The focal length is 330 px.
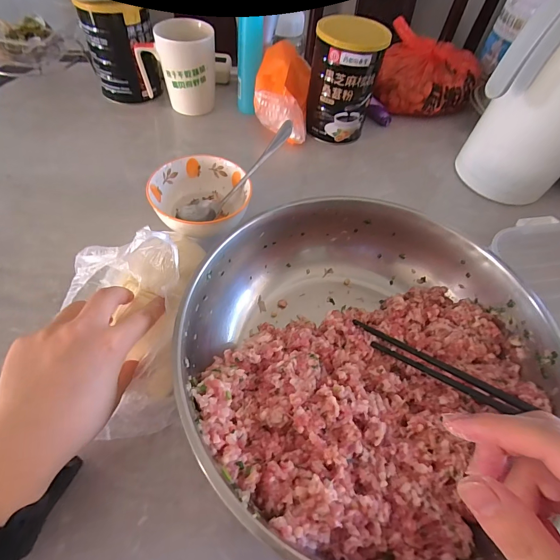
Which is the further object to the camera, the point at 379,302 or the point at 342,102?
the point at 342,102

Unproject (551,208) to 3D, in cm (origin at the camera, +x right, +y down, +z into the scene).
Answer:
(40.8, -10.7, 50.7)

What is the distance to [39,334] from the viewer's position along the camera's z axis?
0.214 m

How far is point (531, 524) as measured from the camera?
13.0cm

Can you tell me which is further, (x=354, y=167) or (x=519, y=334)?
(x=354, y=167)

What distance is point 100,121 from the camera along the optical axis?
0.558 meters

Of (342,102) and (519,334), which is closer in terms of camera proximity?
(519,334)

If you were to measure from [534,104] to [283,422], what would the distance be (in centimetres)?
45.8

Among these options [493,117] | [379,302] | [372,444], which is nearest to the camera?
[372,444]

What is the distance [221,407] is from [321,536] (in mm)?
101

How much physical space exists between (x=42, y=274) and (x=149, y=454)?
22.4 cm

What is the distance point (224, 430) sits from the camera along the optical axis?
22.9 cm

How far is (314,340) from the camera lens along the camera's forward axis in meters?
0.301

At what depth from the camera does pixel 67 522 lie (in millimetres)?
240

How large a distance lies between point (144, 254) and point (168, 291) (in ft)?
0.153

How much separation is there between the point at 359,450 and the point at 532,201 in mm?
464

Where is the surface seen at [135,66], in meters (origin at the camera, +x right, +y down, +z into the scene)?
(-0.217, -0.321, 0.503)

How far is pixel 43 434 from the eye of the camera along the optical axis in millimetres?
191

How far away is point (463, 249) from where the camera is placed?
33.7cm

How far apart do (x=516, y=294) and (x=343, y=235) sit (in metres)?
0.173

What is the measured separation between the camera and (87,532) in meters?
0.239

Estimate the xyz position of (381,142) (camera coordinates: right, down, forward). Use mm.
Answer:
(167, -226, 555)

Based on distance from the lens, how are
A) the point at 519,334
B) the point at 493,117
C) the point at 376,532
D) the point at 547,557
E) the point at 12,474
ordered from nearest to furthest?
the point at 547,557
the point at 12,474
the point at 376,532
the point at 519,334
the point at 493,117
